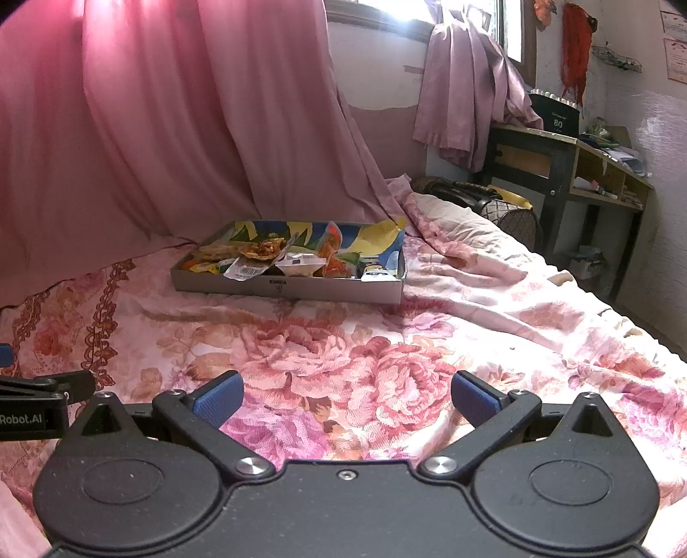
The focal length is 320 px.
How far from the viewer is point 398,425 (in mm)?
283

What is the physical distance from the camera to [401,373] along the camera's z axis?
0.345 meters

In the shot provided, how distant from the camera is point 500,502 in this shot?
0.043 metres

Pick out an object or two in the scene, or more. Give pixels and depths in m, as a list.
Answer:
- dark wooden desk (571, 171): 0.661 m
- shallow grey cardboard box (300, 289): 0.428 m
- basket (511, 215): 0.630 m
- pink curtain (150, 129): 0.486 m
- floral sheet (472, 308): 0.433 m

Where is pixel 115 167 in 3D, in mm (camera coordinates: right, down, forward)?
(-481, -267, 498)

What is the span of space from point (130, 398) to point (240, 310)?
0.587 feet

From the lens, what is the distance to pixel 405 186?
71.1cm

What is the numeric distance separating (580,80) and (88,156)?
183.1cm

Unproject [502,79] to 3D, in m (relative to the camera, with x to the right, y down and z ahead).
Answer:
(0.453, -0.632, 0.695)

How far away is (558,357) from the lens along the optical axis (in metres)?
0.345

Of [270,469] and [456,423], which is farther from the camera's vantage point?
[456,423]

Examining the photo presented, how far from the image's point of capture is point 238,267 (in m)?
0.429

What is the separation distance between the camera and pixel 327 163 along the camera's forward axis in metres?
0.697

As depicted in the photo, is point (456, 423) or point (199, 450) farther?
point (456, 423)

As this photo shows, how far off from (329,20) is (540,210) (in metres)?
0.768

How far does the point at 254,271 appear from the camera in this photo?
1.379 feet

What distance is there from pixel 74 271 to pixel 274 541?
643 millimetres
